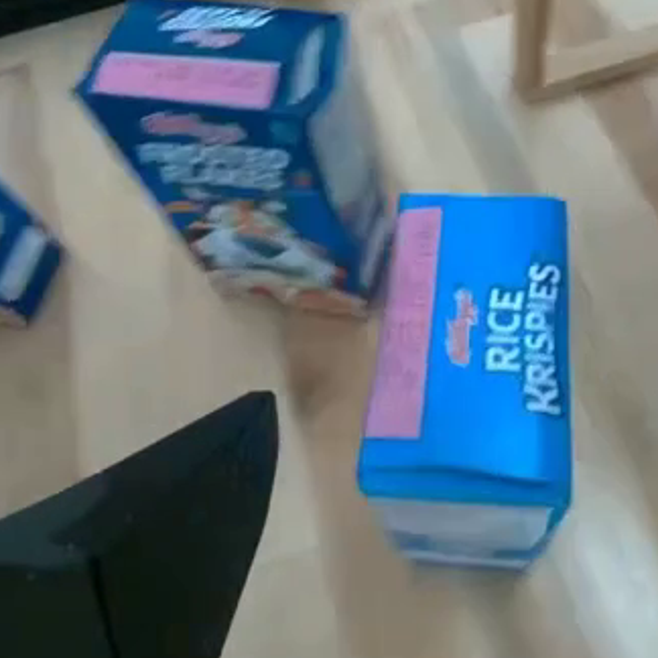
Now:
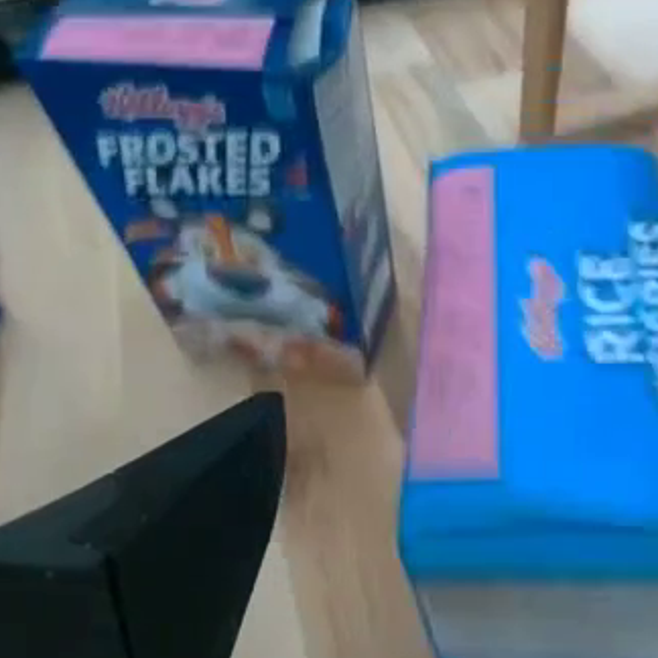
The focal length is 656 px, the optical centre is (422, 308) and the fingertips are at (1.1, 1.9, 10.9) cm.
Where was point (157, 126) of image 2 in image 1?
[189, 140]
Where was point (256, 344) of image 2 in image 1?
[276, 289]
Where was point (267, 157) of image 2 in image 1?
[278, 164]
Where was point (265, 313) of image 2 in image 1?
[281, 268]
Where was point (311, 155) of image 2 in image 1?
[311, 169]
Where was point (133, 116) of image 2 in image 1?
[168, 132]
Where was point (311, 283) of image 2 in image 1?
[318, 249]
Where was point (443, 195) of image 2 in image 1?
[404, 229]
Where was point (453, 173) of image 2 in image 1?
[413, 211]
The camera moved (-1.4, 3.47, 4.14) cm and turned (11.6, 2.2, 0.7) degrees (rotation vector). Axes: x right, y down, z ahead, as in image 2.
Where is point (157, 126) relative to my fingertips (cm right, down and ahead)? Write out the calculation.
Same point in image 1: (189, 140)
Lens distortion: small
With the camera's turn undone = (189, 140) rotated by (-11.6, -2.2, -0.7) degrees = (166, 278)
Parallax in y = 278 - 126 = 152 px
Pixels from centre = 278 - 308 = -30 px
Depth = (focal length * move down - pixels from centre * move ahead) / parallax = (656 * 3.47 - (-30) * 4.14) / 152 = (2276.32 - (-124.2)) / 152 = 2400.52 / 152 = 15.8 cm
Right of the camera = (x - centre x) * depth / focal length = (157 - 422) * 15.8 / 656 = -6.4 cm
Down from the camera = (y - centre y) * depth / focal length = (126 - 308) * 15.8 / 656 = -4.4 cm
Offset = (right, down, depth) - fingertips = (-6.4, -4.4, 15.8) - (1.1, 1.9, 10.9) = (-7.5, -6.3, 4.9) cm
Between the fingers? no
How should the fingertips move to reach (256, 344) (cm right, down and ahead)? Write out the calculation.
Same point in image 1: (276, 289)
Lens distortion: small
With the camera's turn undone = (276, 289) rotated by (-11.6, -2.2, -0.7) degrees = (247, 425)
Parallax in y = 425 - 344 = 81 px
Pixels from centre = 425 - 308 = 117 px
Depth = (focal length * move down - pixels from centre * move ahead) / parallax = (656 * 3.47 - 117 * 4.14) / 81 = (2276.32 - 484.38) / 81 = 1791.94 / 81 = 22.1 cm
Right of the camera = (x - centre x) * depth / focal length = (256 - 422) * 22.1 / 656 = -5.6 cm
Down from the camera = (y - centre y) * depth / focal length = (344 - 308) * 22.1 / 656 = 1.2 cm
Offset = (right, down, depth) - fingertips = (-5.6, 1.2, 22.1) - (1.1, 1.9, 10.9) = (-6.7, -0.7, 11.2) cm
Between the fingers? no
